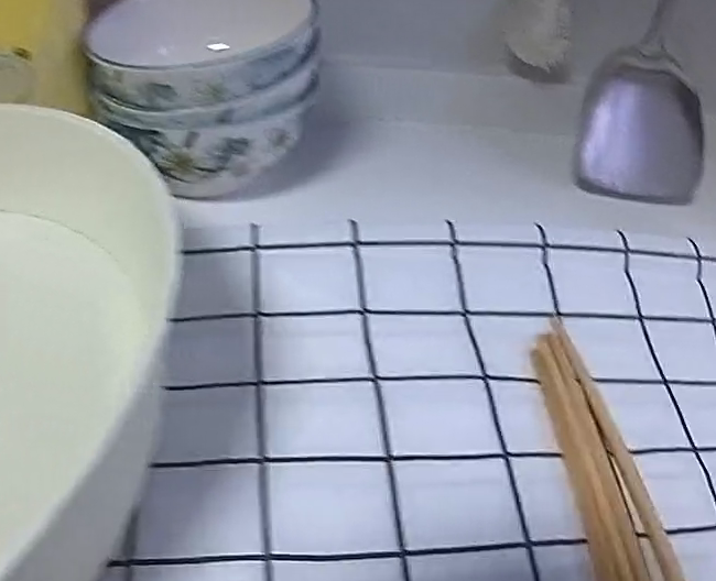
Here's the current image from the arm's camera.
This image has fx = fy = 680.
The camera is separated from pixel (338, 22) by 407 millimeters.
Pixel (349, 451) has a depth from the camera of 248 millimeters.
The Euclidean distance from pixel (321, 280) to pixel (338, 22) measures 194 millimeters.
